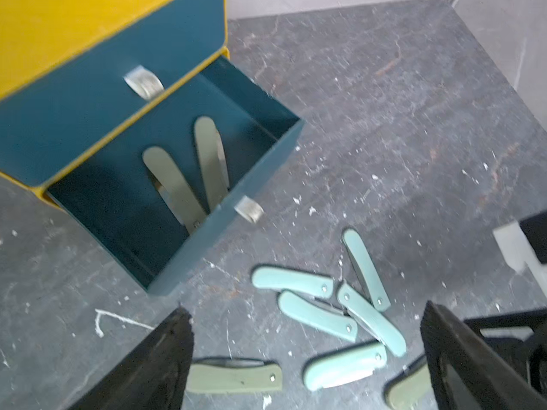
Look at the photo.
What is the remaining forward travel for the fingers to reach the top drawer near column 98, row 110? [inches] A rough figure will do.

5 inches

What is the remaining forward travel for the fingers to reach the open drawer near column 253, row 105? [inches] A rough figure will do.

10 inches

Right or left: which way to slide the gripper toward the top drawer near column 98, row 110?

Left

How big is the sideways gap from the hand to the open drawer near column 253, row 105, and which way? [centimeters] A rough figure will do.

Left by 6 centimeters

